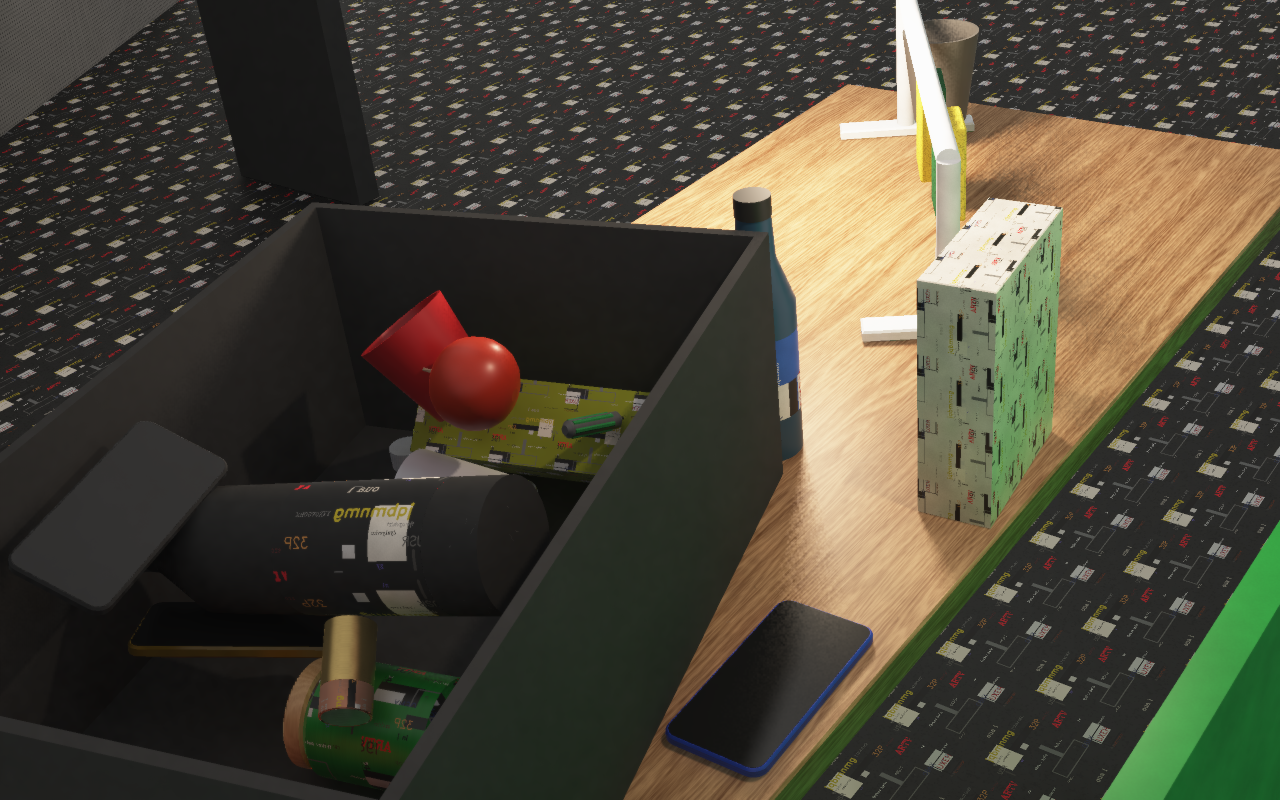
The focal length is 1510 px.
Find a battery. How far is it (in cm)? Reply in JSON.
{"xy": [348, 671], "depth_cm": 92.2}
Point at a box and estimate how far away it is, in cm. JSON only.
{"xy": [986, 359], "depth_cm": 108.2}
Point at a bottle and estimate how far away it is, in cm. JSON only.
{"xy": [361, 547], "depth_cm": 93.3}
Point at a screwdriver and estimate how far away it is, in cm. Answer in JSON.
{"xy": [591, 424], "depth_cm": 111.8}
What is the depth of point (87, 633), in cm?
105.2
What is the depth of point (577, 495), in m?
1.25
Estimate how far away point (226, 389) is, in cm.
117.3
